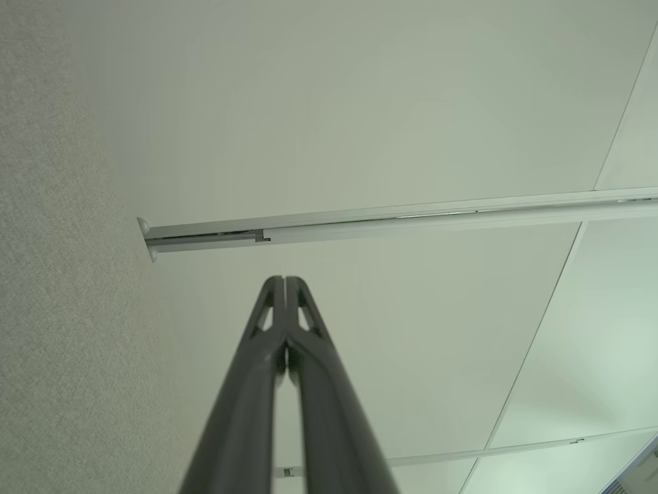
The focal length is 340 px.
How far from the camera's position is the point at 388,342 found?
100.1 centimetres

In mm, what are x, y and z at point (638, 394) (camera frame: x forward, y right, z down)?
(1235, 1116, 533)

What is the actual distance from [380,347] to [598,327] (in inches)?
28.47

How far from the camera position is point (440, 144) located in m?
0.746

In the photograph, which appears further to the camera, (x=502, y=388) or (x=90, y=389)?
(x=502, y=388)

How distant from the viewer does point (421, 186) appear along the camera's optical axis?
2.587ft

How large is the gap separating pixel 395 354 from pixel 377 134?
654mm

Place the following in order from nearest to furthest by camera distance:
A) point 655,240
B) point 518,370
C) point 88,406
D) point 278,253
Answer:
1. point 88,406
2. point 278,253
3. point 655,240
4. point 518,370

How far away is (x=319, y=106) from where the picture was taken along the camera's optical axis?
65.9 centimetres

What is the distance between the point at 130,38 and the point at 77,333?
55.0cm

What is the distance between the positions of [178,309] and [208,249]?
19.2 centimetres

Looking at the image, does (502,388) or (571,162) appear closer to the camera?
(571,162)

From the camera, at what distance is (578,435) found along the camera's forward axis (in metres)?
1.321

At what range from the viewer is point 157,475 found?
1.043 feet

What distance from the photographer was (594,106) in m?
0.773

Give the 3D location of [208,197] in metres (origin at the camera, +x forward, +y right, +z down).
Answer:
(0.700, -0.257, -0.108)

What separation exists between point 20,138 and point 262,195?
0.536m

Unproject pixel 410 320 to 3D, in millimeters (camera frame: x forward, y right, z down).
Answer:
(976, 233, 211)

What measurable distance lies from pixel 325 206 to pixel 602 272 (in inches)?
33.14

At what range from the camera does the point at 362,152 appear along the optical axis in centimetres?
72.1

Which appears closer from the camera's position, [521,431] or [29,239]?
[29,239]

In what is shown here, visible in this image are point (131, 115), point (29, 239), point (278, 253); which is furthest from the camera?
point (278, 253)

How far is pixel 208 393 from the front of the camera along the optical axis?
0.954 m
